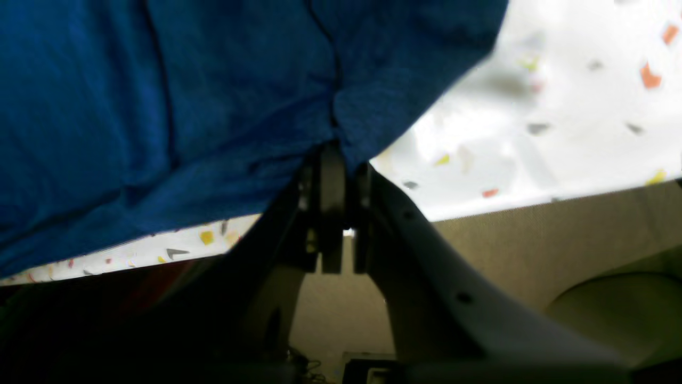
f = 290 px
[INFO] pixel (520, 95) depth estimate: 12.7 centimetres
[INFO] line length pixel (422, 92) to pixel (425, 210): 7.2 centimetres
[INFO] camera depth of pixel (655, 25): 10.4 centimetres
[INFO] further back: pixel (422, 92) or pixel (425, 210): pixel (425, 210)
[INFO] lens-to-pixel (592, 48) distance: 11.2 centimetres
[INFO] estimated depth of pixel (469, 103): 13.3 centimetres
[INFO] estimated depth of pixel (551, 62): 11.7 centimetres
